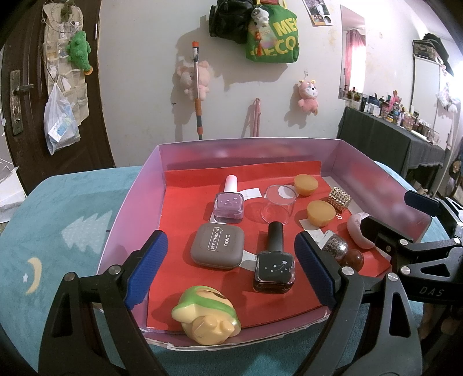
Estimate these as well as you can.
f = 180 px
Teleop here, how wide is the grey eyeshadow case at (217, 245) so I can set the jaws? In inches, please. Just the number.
1.9
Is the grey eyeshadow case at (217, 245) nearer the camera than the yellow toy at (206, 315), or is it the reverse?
yellow toy
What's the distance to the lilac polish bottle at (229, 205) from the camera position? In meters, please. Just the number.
0.204
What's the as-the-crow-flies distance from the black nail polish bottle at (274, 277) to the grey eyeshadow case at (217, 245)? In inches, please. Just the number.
2.3
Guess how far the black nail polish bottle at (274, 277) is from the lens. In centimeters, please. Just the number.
12.7
